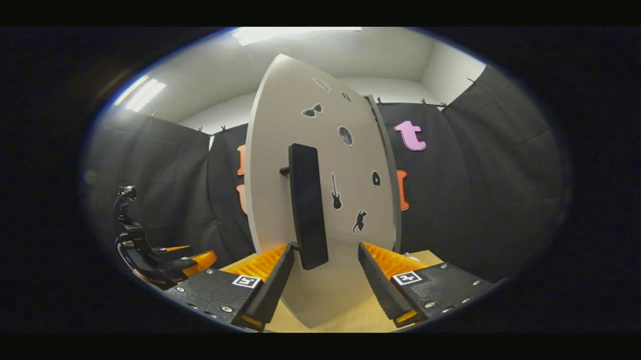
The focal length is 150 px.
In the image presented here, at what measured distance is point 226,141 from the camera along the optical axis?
906 mm

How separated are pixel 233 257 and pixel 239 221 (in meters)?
0.328

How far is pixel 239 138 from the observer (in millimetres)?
953

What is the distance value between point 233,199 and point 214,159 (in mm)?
381

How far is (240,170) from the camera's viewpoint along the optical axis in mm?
971

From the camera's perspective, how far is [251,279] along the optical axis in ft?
0.226

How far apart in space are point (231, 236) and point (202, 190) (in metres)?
0.427

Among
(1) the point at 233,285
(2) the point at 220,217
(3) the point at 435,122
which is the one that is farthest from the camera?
(2) the point at 220,217

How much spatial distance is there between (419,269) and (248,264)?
127 mm

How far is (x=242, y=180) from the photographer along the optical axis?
0.978 metres

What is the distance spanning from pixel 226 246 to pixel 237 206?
35.1 centimetres

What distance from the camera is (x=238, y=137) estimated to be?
0.948 m

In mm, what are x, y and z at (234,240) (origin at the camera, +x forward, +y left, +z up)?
(901, 621, -399)

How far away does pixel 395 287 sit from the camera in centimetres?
6.3

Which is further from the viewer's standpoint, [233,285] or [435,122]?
[435,122]

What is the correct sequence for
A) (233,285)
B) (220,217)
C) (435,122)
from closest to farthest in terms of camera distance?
(233,285), (435,122), (220,217)

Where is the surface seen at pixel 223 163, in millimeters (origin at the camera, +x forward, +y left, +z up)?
(909, 707, 238)

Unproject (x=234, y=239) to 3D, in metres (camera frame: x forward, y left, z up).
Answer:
(0.903, 0.621, -0.386)

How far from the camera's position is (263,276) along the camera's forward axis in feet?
0.268

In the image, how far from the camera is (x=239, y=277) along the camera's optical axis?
6.8cm

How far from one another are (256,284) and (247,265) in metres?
0.036

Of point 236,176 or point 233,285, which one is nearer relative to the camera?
point 233,285
